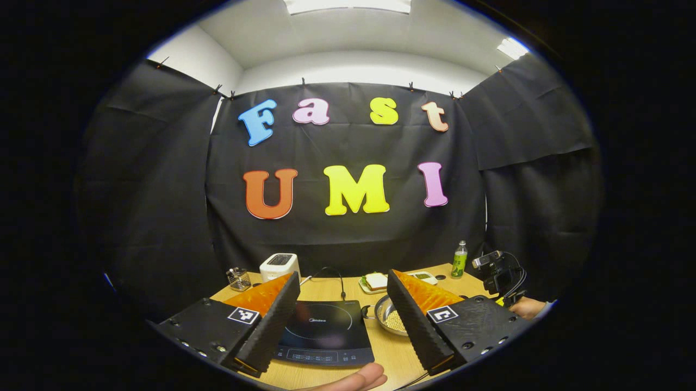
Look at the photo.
Pixel (301, 219) sits 0.871 meters from the camera.
Along the camera's viewing axis, pixel (484, 237) is 0.832 meters out.
The estimated distance from pixel (301, 219) to pixel (302, 155) is 0.401 meters.
Seen from the camera, pixel (370, 69) lies at a depth of 1.198 meters.
Of pixel (434, 278) and pixel (302, 155), the more distant from the viewpoint is pixel (302, 155).
Between pixel (234, 291) and pixel (308, 172), the object deeper in the scene is pixel (308, 172).
The straight-line distance between pixel (308, 172) and pixel (434, 278) is 0.856 meters.
The actual distance between pixel (234, 291) and pixel (484, 237) is close to 1.399 meters.
